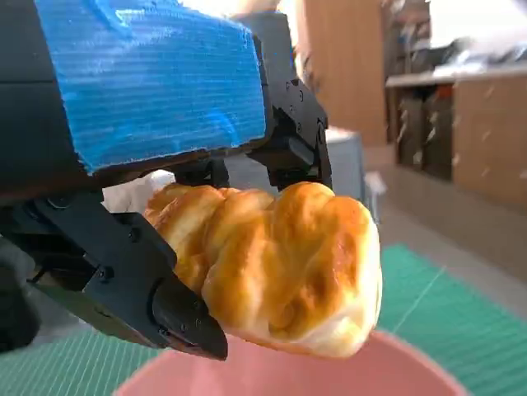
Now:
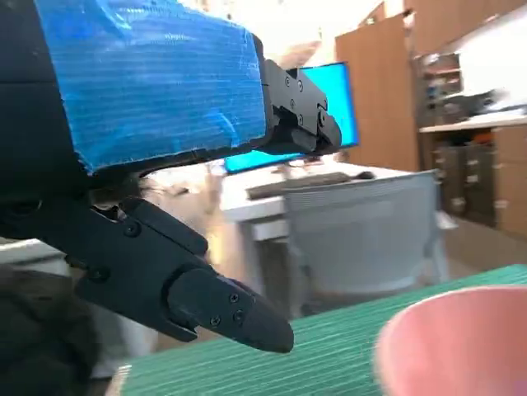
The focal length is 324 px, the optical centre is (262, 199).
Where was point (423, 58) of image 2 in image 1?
[392, 5]
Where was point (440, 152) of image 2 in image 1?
[405, 105]
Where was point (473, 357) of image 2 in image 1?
[253, 381]
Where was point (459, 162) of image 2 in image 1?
[421, 117]
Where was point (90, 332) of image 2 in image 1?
[20, 306]
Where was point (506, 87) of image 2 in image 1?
[471, 35]
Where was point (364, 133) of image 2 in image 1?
[332, 85]
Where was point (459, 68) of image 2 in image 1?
[428, 16]
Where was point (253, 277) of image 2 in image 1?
hidden
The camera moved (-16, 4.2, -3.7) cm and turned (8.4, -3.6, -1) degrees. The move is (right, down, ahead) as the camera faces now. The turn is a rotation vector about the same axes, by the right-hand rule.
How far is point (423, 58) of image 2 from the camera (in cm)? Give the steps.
In image 1: (392, 5)
Lens distortion: small
Corrected for the turn = (392, 5) rotated by (-8.4, 3.6, 1) degrees = (409, 63)
Parallax in x = 409 − 423 = -14 px
Pixels from centre = 409 − 262 = 147 px
Depth = (focal length × move right − pixels from centre × move ahead) ÷ parallax = (324 × (-16) − 147 × (-3.7)) ÷ (-14) = (-5184 − (-543.9)) ÷ (-14) = -4640.1 ÷ (-14) = 331.4 cm
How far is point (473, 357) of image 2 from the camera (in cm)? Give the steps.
In image 1: (253, 381)
Lens distortion: small
Corrected for the turn = (253, 381) rotated by (-8.4, 3.6, 1) degrees = (270, 450)
Parallax in x = 270 − 473 = -203 px
Pixels from centre = 270 − 262 = 8 px
Depth = (focal length × move right − pixels from centre × move ahead) ÷ parallax = (324 × (-16) − 8 × (-3.7)) ÷ (-203) = (-5184 − (-29.6)) ÷ (-203) = -5154.4 ÷ (-203) = 25.4 cm
